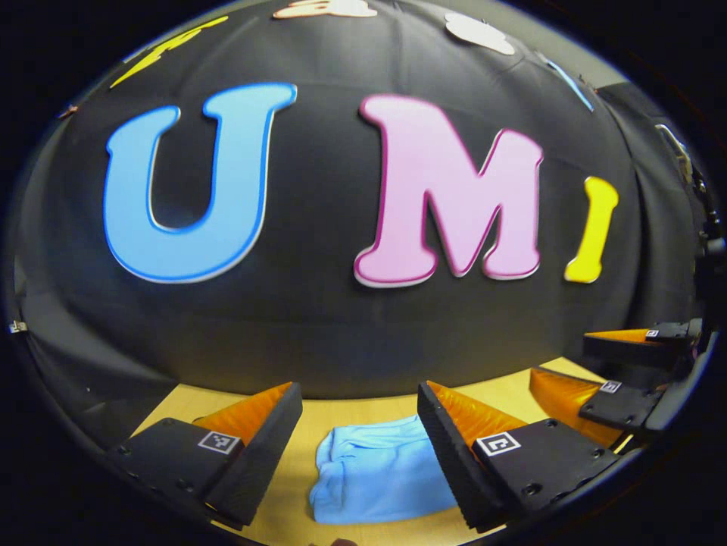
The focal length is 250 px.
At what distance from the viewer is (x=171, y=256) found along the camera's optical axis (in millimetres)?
245

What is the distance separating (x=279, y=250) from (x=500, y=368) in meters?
0.533

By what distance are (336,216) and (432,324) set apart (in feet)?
0.757

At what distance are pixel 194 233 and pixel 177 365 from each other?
1.020 ft

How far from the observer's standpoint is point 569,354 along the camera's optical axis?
1.713 feet

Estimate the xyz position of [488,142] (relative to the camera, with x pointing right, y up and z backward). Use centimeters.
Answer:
(19.3, 23.2, -29.4)

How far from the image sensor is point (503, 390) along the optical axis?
0.444m

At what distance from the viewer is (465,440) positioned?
0.066 metres

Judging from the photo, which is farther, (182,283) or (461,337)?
(461,337)

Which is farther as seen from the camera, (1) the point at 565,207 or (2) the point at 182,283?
(1) the point at 565,207

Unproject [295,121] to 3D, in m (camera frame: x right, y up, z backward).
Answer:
(-0.086, 0.216, -0.244)

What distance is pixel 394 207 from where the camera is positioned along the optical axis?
293 millimetres

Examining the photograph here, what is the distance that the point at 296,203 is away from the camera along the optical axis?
10.64 inches

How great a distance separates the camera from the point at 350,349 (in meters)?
0.358

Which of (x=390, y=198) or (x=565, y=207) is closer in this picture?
(x=390, y=198)

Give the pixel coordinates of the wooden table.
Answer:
(507,394)

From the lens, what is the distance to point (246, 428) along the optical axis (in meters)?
0.074

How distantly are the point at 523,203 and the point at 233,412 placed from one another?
456mm
